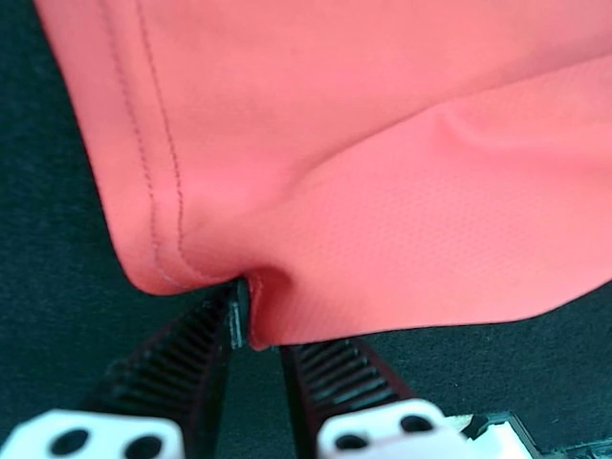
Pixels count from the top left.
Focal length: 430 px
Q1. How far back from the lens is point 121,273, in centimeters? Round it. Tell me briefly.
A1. The z-distance from the camera to point 121,273 is 14 cm.

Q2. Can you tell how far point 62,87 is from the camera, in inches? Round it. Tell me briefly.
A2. The distance between the lens and point 62,87 is 4 in.

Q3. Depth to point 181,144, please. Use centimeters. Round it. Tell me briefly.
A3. The camera is separated from point 181,144 by 11 cm.

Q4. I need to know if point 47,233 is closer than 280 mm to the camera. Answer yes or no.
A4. yes

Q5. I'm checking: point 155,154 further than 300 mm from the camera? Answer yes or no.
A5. no

